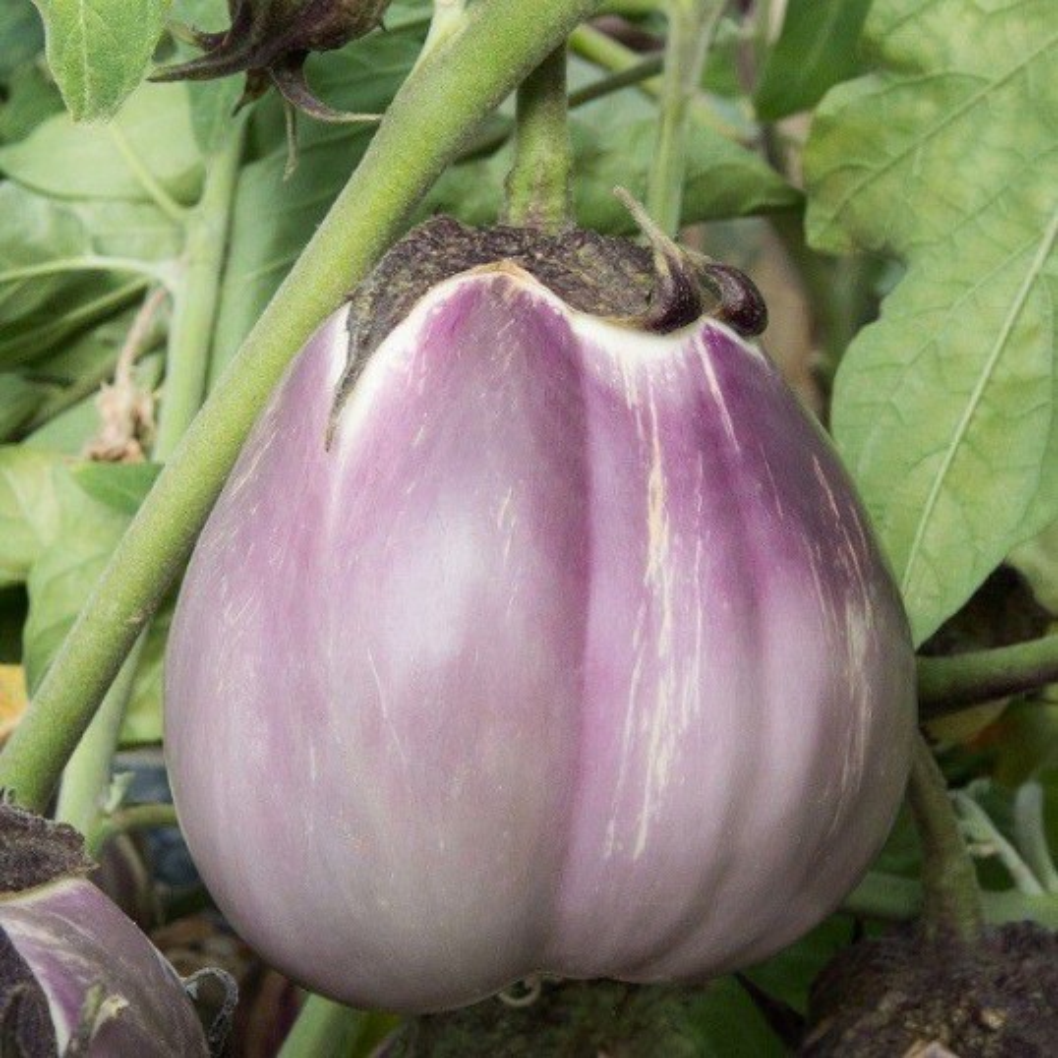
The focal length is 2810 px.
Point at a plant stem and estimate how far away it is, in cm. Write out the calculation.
Position in the image: (176, 423)
Endpoints: (81, 830), (240, 117)
Size in the image = √((240 - 81)² + (830 - 117)²) = 731 px
Physical size ≈ 15.9 cm
Depth = focal length × physical size / size in the image = 2810 × 15.9 / 731 = 61.1 cm
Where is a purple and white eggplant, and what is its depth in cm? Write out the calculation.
Position in the image: (537, 640)
Endpoints: (449, 1005), (626, 244)
Size in the image = √((626 - 449)² + (1005 - 244)²) = 781 px
Physical size ≈ 11.7 cm
Depth = focal length × physical size / size in the image = 2810 × 11.7 / 781 = 42.1 cm
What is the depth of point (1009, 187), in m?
0.538
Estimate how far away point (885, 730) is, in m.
0.439
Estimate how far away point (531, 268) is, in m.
0.436
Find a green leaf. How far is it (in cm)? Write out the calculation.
Position in the image: (622, 164)
Endpoints: (437, 183), (787, 183)
Size in the image = 787 - 437 = 350 px
Physical size ≈ 7.9 cm
Depth = focal length × physical size / size in the image = 2810 × 7.9 / 350 = 63.4 cm
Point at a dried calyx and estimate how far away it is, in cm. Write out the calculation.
Position in the image: (565, 274)
Endpoints: (356, 290), (746, 278)
Size in the image = √((746 - 356)² + (290 - 278)²) = 390 px
Physical size ≈ 6.1 cm
Depth = focal length × physical size / size in the image = 2810 × 6.1 / 390 = 44.0 cm
